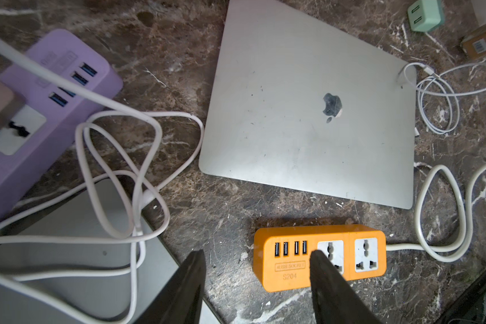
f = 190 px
Query: In its own camera frame, must the tool tip rise or drop to point straight at the charger at (425,14)?
Result: up
Query: Operator question: how far should I jog the arm left/right and up/down to center on the purple power strip at (43,101)?
Result: left 161 millimeters and up 55 millimeters
Query: Tell me the gap between the fingertips and the orange power strip at (290,262).
Result: approximately 116 millimeters
Query: How far ahead of the fingertips is the charger at (425,14), measured along the gripper's pointing direction?
Result: approximately 310 millimeters
Query: Relative to the gripper, is the charger at (425,14) on the left? Answer yes or no.
Result: no
